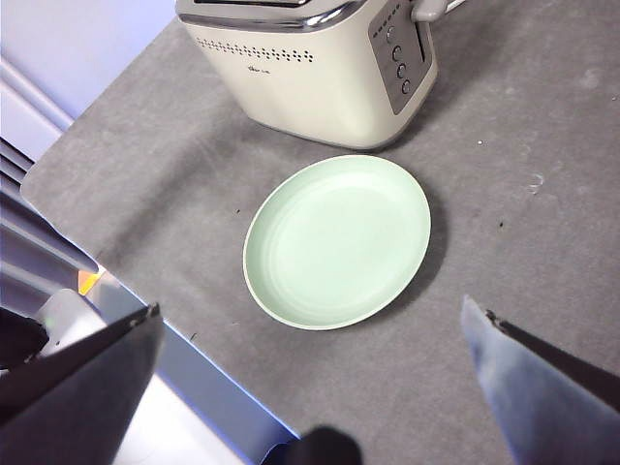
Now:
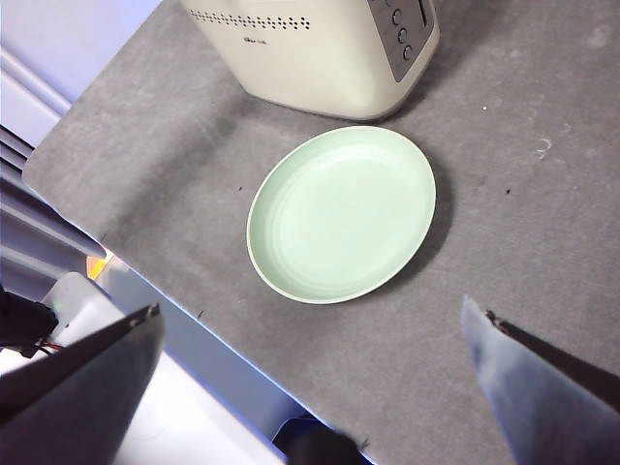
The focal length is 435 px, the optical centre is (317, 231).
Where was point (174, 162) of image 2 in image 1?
[174, 182]
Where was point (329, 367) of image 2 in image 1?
[321, 394]
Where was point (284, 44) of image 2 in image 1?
[287, 74]
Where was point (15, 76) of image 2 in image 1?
[18, 90]
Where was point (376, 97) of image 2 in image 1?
[375, 128]
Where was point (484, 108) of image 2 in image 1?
[479, 142]
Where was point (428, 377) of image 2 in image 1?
[420, 408]
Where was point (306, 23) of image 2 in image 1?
[309, 57]
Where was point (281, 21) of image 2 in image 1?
[285, 54]
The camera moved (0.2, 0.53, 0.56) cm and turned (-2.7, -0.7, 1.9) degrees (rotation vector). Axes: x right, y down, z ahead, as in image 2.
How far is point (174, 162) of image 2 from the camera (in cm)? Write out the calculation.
In image 1: (174, 182)
Lens distortion: small
With the camera's turn undone = (174, 182) rotated by (2.7, 0.7, -1.9) degrees = (177, 166)
Shift in y = 166 - 162 = 4 px, too small to triangulate
Depth by eye: about 60.9 cm
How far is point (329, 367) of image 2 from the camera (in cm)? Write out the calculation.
In image 1: (321, 394)
Lens distortion: small
With the camera's turn undone = (321, 394) rotated by (2.7, 0.7, -1.9) degrees = (331, 371)
Shift in y = 371 - 367 = 4 px, too small to triangulate
Depth by eye: about 38.7 cm
